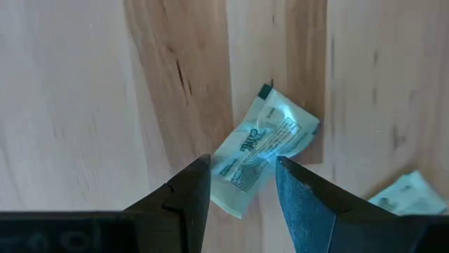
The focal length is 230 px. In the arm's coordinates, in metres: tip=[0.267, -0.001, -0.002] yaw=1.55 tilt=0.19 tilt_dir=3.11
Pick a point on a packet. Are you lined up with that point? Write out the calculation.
Packet: pixel (275, 133)
Going straight down, the gripper lands at: (247, 168)
Gap right in the image ≈ 0.013 m
Gap up in the image ≈ 0.017 m
Image right, in the arm's axes = (cos(yaw), sin(yaw)) = (cos(1.55), sin(1.55)) = (0.021, 1.000)
Image up, in the arm's axes = (-sin(yaw), cos(yaw)) = (-1.000, 0.021)
Move = gap right × image right + gap up × image up = 0.013 × (0.021, 1.000) + 0.017 × (-1.000, 0.021) = (-0.017, 0.013) m
New position = tip + move = (0.267, -0.001) + (-0.017, 0.013) = (0.250, 0.012) m
Distance to move = √((-0.017)² + 0.013²) = 0.021 m
Lined up (within 0.02 m)? 0.021 ≥ 0.02, so no
